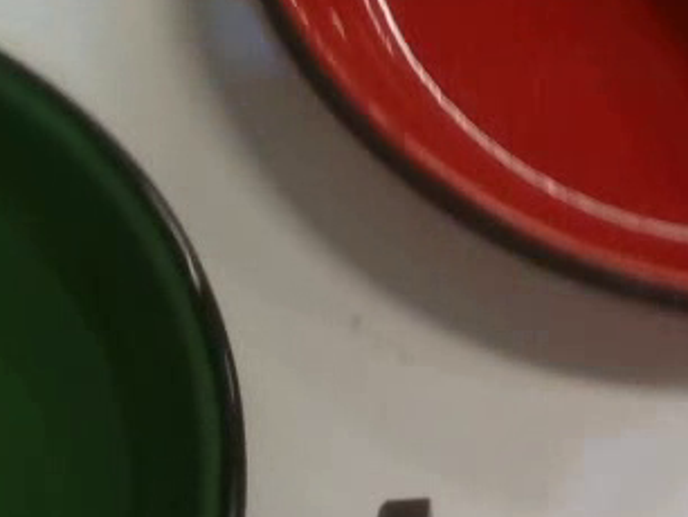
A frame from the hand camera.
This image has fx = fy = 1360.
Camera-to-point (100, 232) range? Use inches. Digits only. 11.2
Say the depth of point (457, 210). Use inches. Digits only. 11.0
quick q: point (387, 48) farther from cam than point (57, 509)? Yes.
